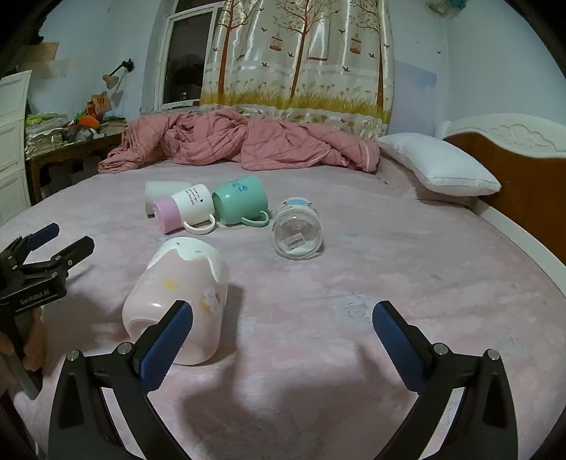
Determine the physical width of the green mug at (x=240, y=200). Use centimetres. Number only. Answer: 11
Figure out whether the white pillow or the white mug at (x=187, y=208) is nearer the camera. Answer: white mug
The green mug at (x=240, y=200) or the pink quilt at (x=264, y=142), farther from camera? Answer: pink quilt
